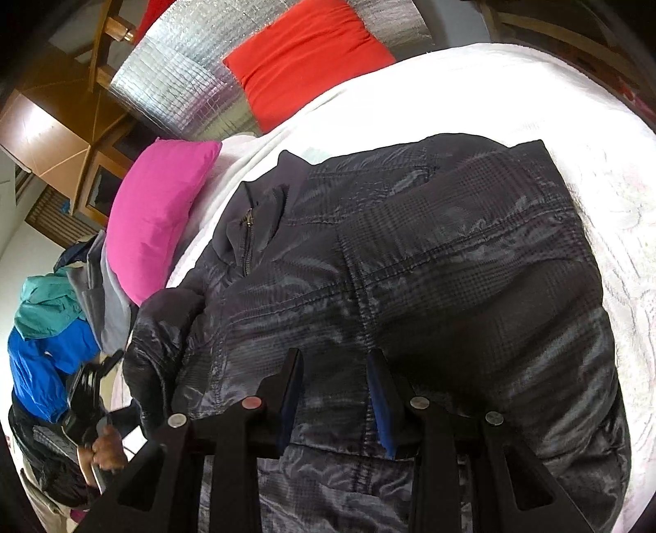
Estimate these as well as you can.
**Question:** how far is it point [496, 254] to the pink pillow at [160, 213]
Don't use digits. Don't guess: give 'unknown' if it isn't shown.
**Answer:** fifty-one centimetres

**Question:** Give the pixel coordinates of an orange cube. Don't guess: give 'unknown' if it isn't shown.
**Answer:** unknown

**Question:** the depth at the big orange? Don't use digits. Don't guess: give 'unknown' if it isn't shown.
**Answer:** unknown

